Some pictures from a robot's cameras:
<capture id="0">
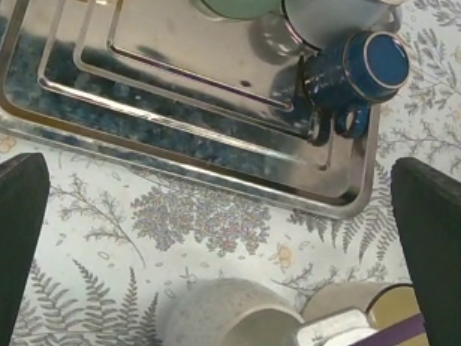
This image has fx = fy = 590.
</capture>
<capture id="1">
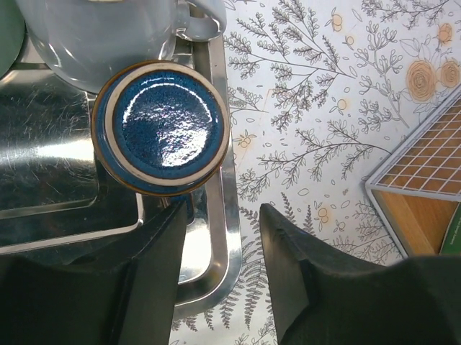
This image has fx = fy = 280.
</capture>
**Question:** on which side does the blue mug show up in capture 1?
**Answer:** left

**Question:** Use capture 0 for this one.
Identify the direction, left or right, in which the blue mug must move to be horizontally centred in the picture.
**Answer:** left

